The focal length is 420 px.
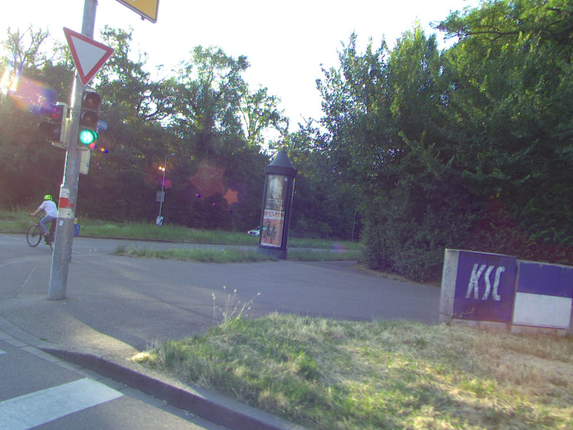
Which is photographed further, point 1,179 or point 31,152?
point 1,179

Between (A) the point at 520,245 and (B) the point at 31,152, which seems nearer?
(A) the point at 520,245

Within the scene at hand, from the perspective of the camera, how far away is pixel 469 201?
14.6 metres

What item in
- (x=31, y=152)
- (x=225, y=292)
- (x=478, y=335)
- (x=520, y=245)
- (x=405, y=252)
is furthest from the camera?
(x=31, y=152)

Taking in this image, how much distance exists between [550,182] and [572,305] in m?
6.67

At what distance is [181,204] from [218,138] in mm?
8621

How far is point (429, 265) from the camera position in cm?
1481

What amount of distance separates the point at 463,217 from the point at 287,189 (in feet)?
28.4

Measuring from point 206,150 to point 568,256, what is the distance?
4357cm

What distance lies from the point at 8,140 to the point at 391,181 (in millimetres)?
30766

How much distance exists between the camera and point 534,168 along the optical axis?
14.9 meters

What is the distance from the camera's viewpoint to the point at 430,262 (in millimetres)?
14860

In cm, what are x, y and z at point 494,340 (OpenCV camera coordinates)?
(315, 183, 645)

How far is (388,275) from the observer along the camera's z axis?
17.0 meters

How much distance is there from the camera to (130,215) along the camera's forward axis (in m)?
42.1

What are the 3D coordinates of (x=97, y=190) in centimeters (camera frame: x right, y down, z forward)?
(-1838, -228, 3982)

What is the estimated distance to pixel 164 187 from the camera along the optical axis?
43.9m

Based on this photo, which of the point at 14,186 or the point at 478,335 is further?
the point at 14,186

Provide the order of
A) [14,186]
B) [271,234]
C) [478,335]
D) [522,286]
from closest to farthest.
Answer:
[478,335] → [522,286] → [271,234] → [14,186]

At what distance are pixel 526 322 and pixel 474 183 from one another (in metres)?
7.73

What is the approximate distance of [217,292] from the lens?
8.45m

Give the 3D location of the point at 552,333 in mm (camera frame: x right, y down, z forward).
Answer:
(4676, 2018, 7574)

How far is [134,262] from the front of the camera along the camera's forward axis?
1238cm
